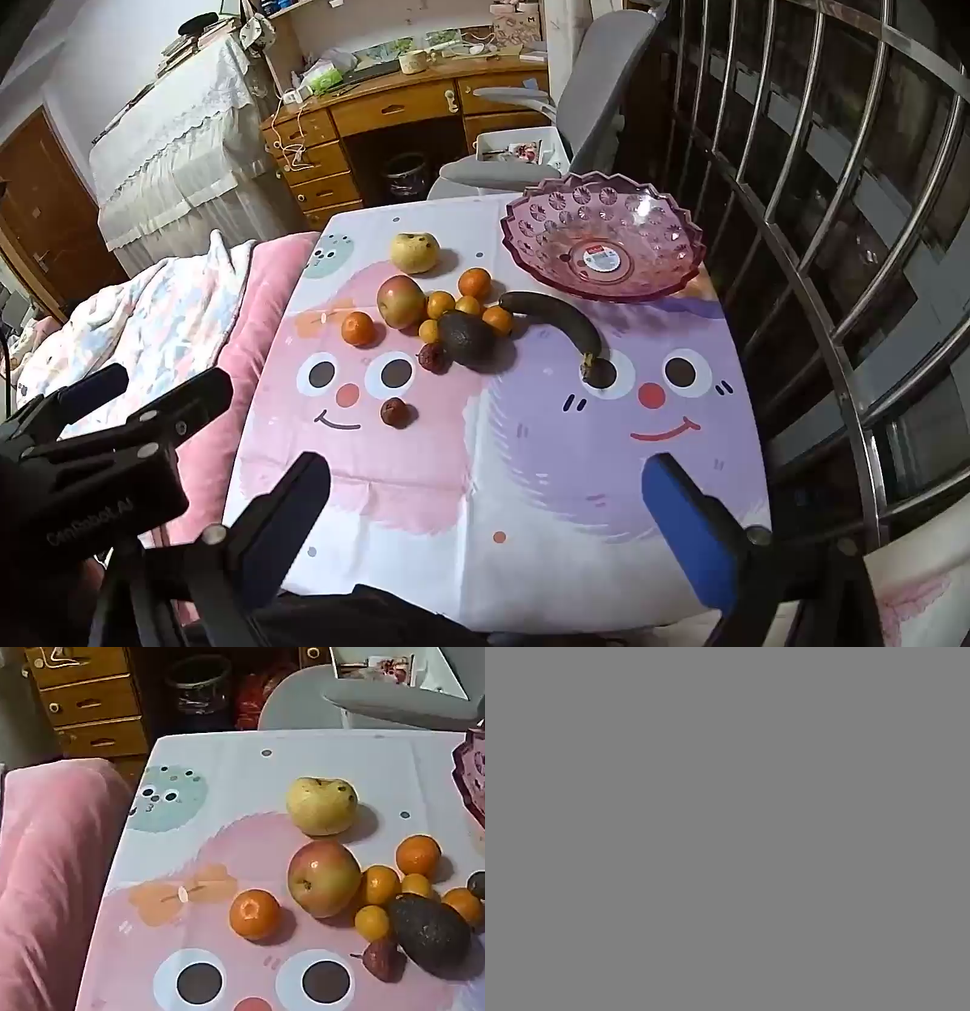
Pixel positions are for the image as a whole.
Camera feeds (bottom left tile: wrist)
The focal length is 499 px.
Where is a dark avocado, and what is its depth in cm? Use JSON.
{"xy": [429, 933], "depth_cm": 41.1}
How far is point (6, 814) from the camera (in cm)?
77.4
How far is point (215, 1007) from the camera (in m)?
0.426
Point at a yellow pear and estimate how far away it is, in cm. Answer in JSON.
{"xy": [322, 805], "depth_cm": 49.5}
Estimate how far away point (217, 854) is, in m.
0.529
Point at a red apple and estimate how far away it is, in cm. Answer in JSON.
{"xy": [325, 877], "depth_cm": 43.8}
